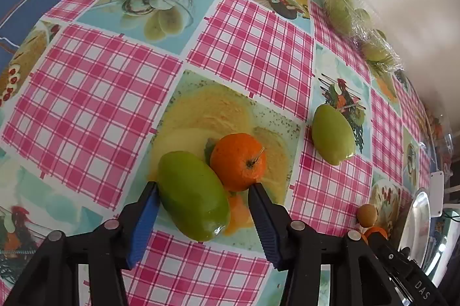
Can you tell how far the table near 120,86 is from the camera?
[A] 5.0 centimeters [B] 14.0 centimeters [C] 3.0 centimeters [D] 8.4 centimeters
B
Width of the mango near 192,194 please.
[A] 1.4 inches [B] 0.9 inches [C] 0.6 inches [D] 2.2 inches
A
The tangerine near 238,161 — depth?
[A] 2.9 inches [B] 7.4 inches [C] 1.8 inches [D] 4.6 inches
D
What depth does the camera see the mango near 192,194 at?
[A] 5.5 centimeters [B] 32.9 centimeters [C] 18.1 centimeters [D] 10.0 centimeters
D
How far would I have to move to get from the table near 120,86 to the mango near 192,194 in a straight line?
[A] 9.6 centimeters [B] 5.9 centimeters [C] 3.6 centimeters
A
